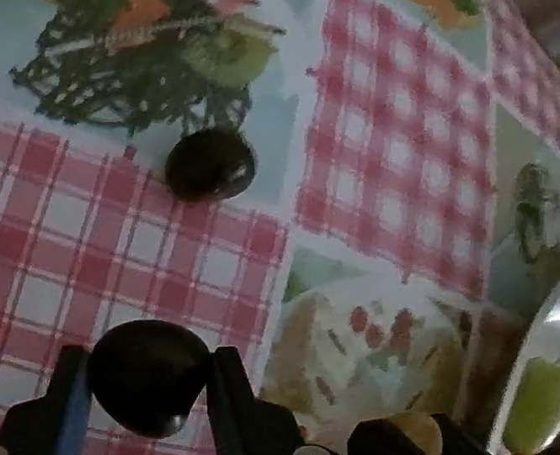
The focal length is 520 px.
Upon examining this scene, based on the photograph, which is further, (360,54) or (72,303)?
(360,54)

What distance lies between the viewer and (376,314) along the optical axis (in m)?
0.20

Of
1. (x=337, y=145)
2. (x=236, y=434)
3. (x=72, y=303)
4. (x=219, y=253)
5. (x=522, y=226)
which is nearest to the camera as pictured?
(x=236, y=434)

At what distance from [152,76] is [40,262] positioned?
0.07 metres

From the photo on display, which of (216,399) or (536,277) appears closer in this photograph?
(216,399)

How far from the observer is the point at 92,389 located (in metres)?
0.11

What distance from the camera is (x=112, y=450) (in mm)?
139

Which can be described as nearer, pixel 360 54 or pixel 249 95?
pixel 249 95

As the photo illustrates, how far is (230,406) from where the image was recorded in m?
0.10

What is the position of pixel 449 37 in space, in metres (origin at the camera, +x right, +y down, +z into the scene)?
(0.099, -0.102, 0.264)

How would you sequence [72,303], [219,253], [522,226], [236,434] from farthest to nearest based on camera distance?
1. [522,226]
2. [219,253]
3. [72,303]
4. [236,434]

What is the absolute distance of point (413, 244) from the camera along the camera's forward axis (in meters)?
0.22

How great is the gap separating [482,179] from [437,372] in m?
0.10

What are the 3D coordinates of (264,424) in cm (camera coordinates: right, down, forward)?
(-0.2, 3.7, 9.4)

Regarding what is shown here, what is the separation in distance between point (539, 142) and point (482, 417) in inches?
6.91

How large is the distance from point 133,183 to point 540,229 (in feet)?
0.82

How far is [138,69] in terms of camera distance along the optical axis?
16.0 centimetres

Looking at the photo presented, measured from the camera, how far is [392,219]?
0.21 m

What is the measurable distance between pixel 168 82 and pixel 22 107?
5.0cm

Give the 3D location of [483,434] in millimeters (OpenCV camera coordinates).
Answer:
(107, 100, 230)

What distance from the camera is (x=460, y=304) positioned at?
23.6 cm

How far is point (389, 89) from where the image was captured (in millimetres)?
226

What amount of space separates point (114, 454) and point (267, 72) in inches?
5.61
